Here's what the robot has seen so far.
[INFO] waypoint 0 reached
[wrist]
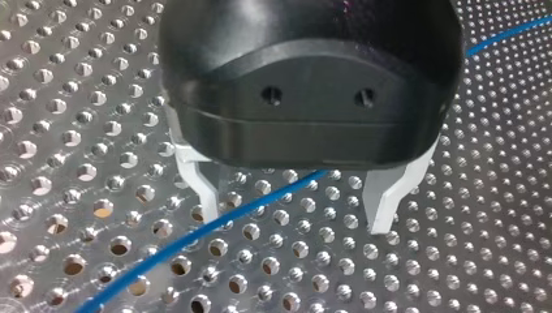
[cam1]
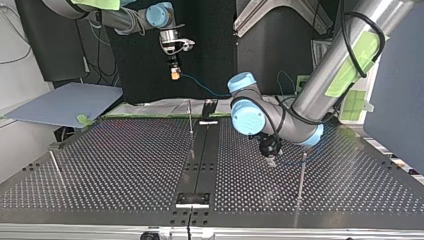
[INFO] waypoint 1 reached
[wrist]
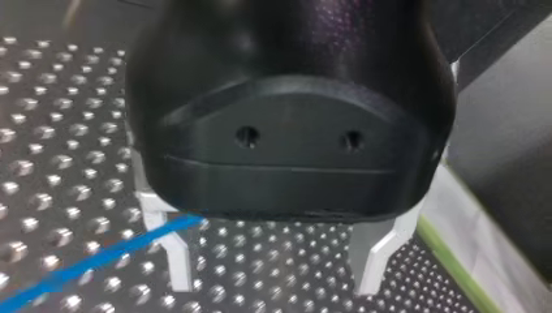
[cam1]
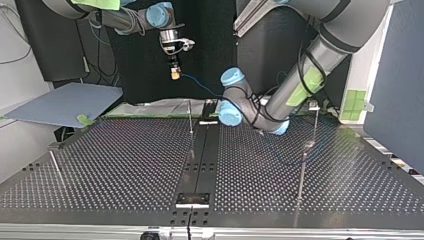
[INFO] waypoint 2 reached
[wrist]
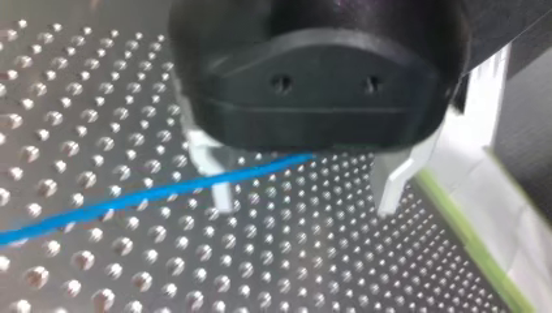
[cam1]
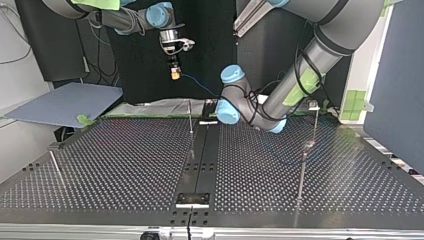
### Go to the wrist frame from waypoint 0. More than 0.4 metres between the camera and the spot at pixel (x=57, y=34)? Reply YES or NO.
NO

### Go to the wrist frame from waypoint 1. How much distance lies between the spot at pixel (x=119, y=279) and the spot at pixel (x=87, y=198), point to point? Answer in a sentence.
The spot at pixel (x=119, y=279) and the spot at pixel (x=87, y=198) sit about 0.042 metres from each other.

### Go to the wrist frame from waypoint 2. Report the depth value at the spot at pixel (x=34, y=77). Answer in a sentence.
The range from the camera to the spot at pixel (x=34, y=77) is 0.213 metres.

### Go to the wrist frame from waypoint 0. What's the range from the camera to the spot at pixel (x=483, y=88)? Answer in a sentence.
The spot at pixel (x=483, y=88) is at a depth of 0.327 metres.

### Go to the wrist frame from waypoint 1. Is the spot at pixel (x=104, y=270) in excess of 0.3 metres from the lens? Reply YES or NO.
NO

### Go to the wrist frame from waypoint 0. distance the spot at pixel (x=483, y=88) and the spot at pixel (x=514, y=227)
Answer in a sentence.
distance from the spot at pixel (x=483, y=88) to the spot at pixel (x=514, y=227) is roughly 0.120 metres

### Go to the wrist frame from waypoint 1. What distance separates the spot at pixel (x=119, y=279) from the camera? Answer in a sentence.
The spot at pixel (x=119, y=279) has a depth from the camera of 0.176 metres.

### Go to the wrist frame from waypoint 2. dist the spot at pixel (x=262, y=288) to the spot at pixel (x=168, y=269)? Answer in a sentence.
The vector from the spot at pixel (x=262, y=288) to the spot at pixel (x=168, y=269) has a length of 0.058 metres.

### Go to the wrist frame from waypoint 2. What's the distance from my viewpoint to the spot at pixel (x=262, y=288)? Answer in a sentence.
The distance from the camera to the spot at pixel (x=262, y=288) is 0.231 metres.

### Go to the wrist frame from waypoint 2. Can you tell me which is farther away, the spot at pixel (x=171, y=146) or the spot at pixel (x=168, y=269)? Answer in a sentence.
Between the spot at pixel (x=171, y=146) and the spot at pixel (x=168, y=269), the one lying at greater depth is the spot at pixel (x=171, y=146).

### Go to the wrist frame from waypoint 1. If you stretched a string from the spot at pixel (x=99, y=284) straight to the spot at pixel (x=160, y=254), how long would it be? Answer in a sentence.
The real-world distance between the spot at pixel (x=99, y=284) and the spot at pixel (x=160, y=254) is approximately 0.031 metres.

